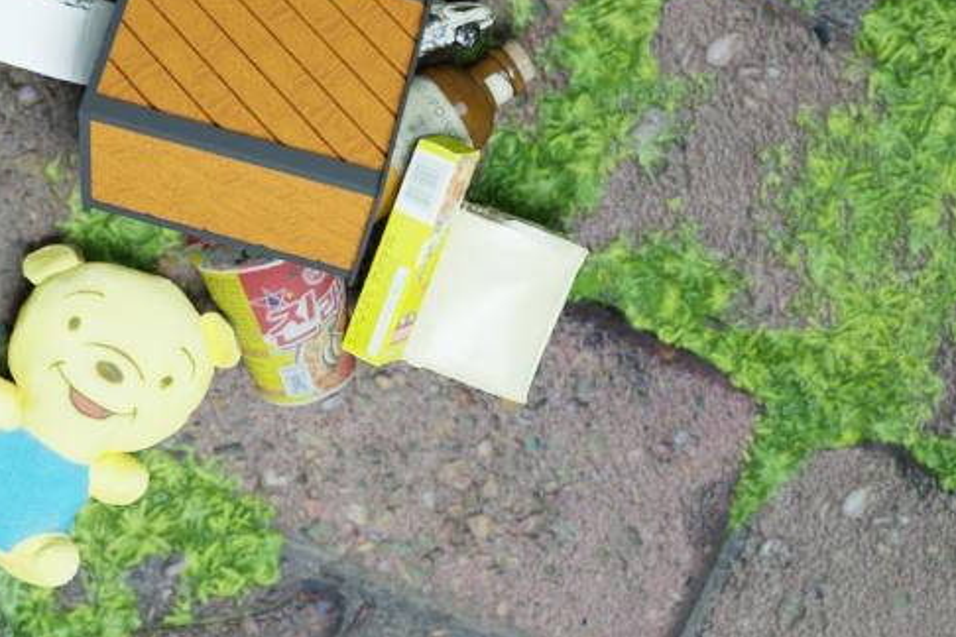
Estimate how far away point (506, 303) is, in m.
1.163
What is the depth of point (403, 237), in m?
1.127
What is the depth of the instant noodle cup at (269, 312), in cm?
116.8
